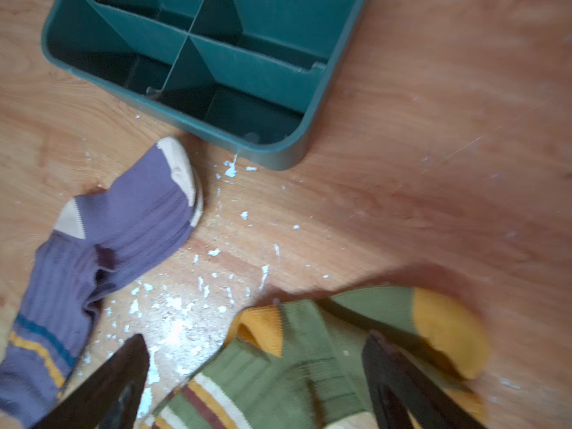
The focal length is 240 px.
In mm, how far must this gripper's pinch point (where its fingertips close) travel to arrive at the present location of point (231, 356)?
126

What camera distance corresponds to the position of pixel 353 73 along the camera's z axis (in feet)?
0.754

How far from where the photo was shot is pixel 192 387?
208mm

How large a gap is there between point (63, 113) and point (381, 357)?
387 millimetres

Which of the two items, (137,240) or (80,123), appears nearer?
(137,240)

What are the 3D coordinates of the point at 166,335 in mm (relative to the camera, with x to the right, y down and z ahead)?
(-118, 110, 225)

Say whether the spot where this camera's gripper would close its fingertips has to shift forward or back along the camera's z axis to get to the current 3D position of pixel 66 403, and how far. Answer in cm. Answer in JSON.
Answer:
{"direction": "back", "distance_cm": 3.9}

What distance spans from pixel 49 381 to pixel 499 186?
442mm

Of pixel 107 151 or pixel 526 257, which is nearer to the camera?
pixel 526 257

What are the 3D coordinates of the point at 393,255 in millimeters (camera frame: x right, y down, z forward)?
(87, 31, 213)

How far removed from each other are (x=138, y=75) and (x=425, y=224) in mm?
321

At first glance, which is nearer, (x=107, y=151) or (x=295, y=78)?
(x=295, y=78)

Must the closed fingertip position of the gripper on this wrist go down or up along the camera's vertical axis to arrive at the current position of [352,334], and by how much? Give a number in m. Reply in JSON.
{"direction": "down", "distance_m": 0.035}

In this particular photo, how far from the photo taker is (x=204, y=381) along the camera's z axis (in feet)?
0.679

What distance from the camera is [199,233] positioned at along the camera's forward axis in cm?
23.1

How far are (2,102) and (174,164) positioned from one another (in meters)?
0.292

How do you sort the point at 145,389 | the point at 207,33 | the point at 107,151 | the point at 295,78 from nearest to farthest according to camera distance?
the point at 295,78, the point at 207,33, the point at 145,389, the point at 107,151

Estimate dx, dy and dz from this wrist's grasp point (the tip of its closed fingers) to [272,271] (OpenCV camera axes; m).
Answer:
(-0.001, 0.001, 0.126)

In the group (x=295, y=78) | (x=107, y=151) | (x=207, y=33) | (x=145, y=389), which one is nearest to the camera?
(x=295, y=78)

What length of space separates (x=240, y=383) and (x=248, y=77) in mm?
242

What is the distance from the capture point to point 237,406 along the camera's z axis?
20.4 cm

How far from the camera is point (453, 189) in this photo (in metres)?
0.214

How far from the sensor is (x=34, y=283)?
227 mm

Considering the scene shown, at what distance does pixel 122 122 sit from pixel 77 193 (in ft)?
0.305

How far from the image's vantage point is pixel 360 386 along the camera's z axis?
0.186 m

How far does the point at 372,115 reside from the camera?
0.225 meters

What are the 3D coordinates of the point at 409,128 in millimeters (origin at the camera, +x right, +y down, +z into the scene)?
(105, -70, 221)
